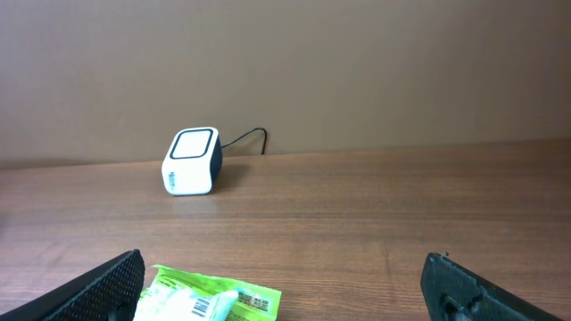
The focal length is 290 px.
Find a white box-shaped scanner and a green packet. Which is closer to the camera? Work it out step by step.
White box-shaped scanner: at (193, 160), depth ≈ 50.1 cm
Green packet: at (254, 308), depth ≈ 26.5 cm
Compare the depths: 26.5 < 50.1
Closer: green packet
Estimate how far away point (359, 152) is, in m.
0.60
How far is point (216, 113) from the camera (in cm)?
62.0
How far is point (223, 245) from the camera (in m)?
0.39
